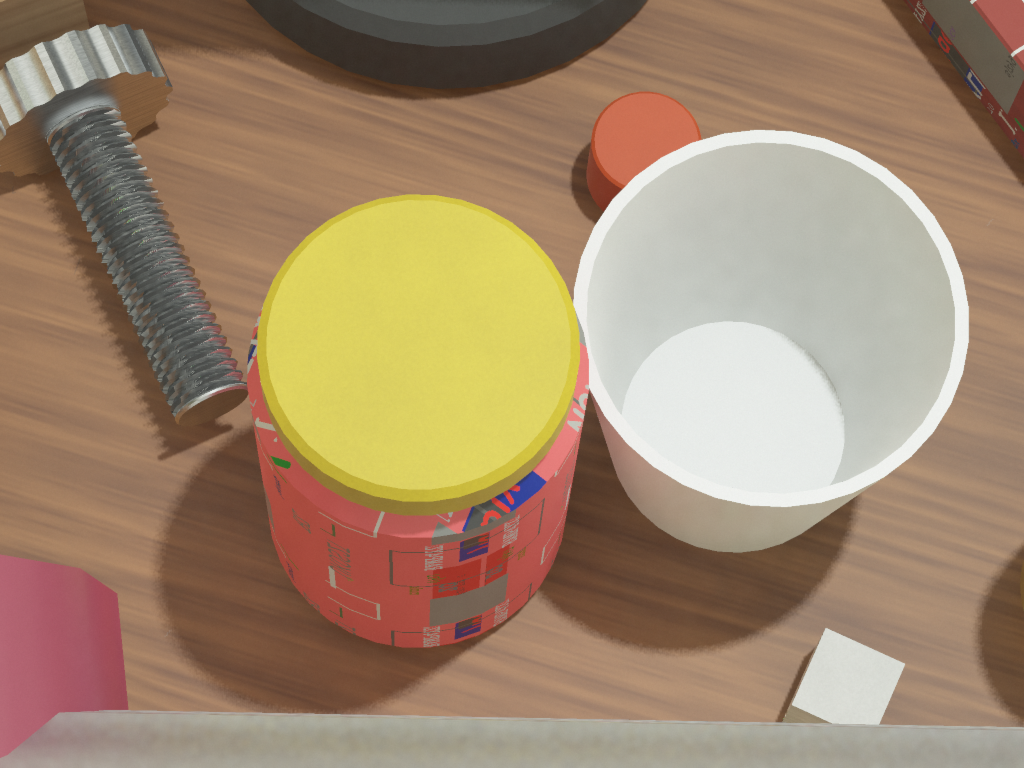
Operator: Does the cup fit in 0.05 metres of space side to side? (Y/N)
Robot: N
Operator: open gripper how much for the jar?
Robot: ~0.070 metres
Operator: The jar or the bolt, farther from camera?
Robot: the bolt
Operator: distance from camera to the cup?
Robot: ~0.796 metres
